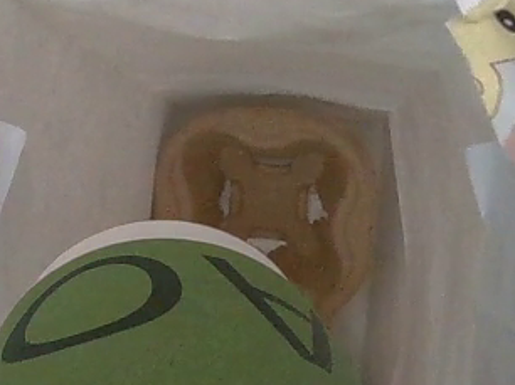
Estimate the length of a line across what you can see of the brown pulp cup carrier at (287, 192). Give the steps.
Real span ≈ 10.8 cm
Endpoints: (182, 128), (370, 242)
Span in pixels = √((370 − 182)² + (242 − 128)²) = 220 px
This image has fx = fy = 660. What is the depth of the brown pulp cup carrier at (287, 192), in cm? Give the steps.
Distance = focal length × real span ÷ span in pixels = 660 × 10.8 ÷ 220 = 32.4 cm
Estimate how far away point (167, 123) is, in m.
0.337
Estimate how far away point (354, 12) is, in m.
0.135
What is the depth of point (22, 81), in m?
0.168
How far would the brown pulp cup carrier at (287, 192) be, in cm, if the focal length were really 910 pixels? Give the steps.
Distance = focal length × real span ÷ span in pixels = 910 × 10.8 ÷ 220 = 44.7 cm
